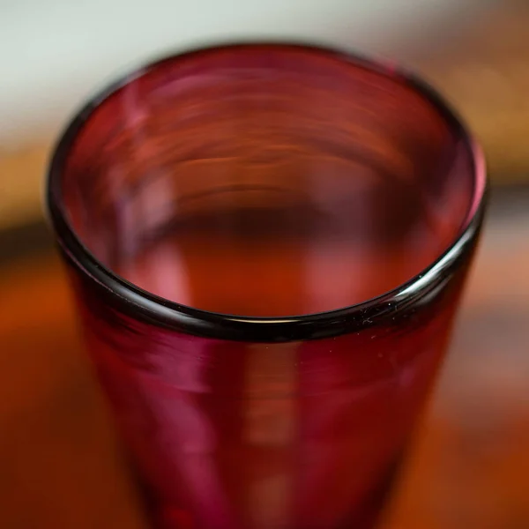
the glass rim z-depth (cm): 23
point (414, 120) distance to camera (cm): 28
3D distance between point (34, 444) and the glass rim seen at (242, 323) (cm): 11
point (331, 212) / point (463, 438) distance (cm): 7
camera range to point (34, 444) (cm): 32
point (463, 438) range from camera (cm): 32
point (331, 212) z distance from camera (cm): 32
